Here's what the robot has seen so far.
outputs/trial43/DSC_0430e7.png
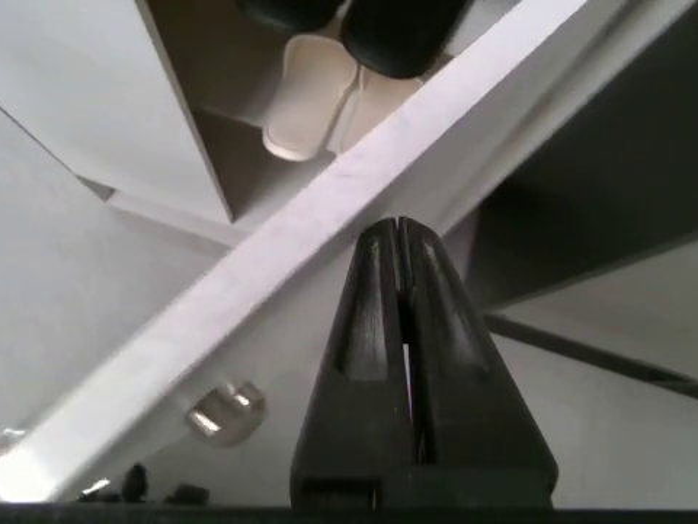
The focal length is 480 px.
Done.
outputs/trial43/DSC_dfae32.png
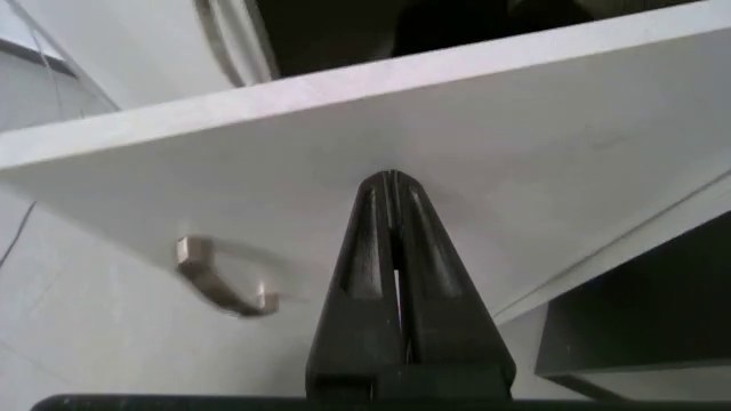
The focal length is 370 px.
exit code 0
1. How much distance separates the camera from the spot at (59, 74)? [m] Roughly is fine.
around 0.95 m
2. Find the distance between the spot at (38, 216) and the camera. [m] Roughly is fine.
around 1.06 m
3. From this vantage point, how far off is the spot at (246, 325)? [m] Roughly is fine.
around 0.86 m
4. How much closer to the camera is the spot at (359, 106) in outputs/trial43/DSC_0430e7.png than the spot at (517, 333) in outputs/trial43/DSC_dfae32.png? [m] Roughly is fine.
0.26 m
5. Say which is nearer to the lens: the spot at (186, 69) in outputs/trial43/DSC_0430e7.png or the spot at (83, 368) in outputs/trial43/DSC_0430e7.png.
the spot at (186, 69) in outputs/trial43/DSC_0430e7.png
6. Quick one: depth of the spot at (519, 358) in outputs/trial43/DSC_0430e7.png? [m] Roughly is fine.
around 0.93 m
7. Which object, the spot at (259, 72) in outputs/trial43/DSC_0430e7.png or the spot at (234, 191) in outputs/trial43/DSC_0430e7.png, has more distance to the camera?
the spot at (234, 191) in outputs/trial43/DSC_0430e7.png
